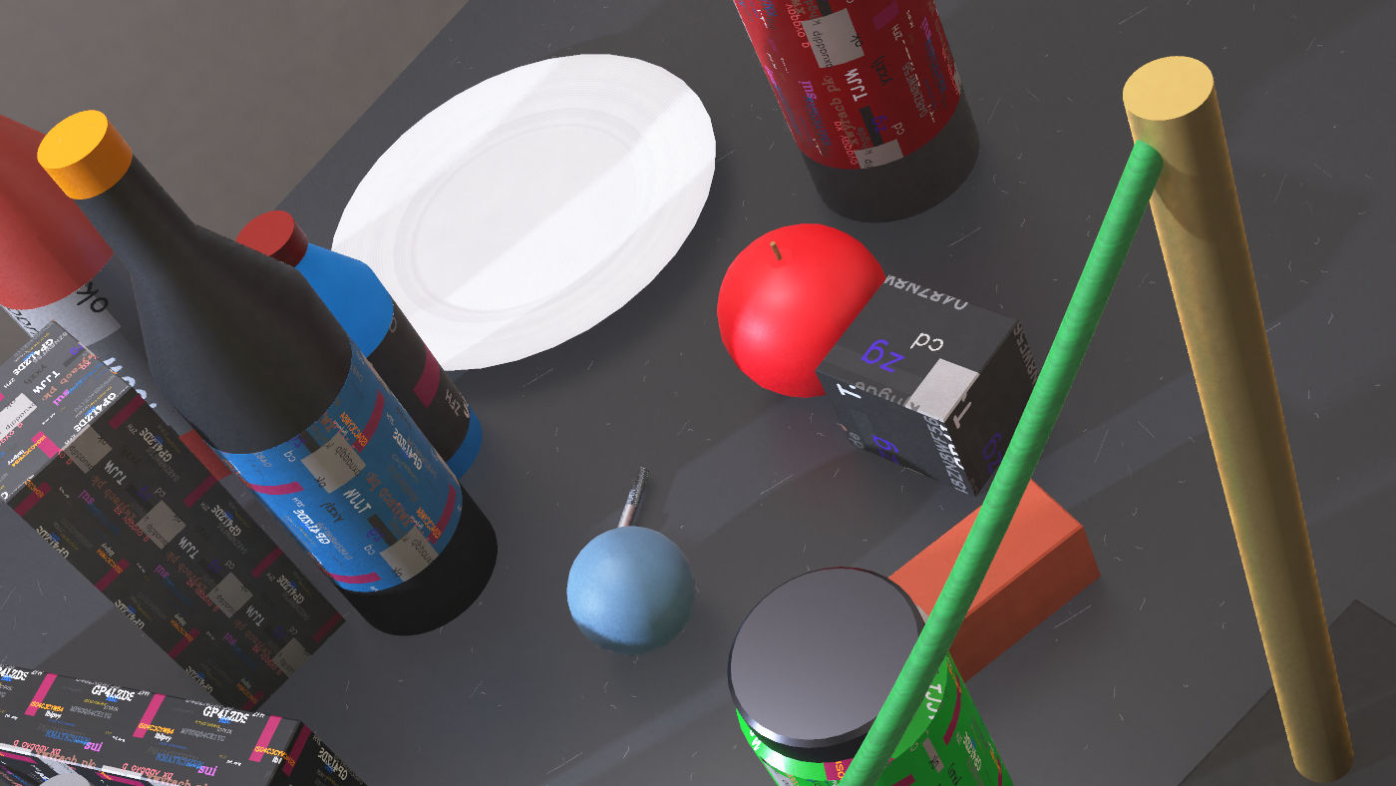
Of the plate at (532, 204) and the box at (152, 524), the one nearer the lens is the box.
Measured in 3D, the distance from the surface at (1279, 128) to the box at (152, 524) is 55.3 centimetres.
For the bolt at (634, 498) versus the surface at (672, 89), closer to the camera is the bolt at (634, 498).
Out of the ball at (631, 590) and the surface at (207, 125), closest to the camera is the ball at (631, 590).
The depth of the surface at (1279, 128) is 93.4 centimetres.
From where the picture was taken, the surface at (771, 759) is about 67.9 centimetres away.
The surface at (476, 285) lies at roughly 105.9 centimetres from the camera.
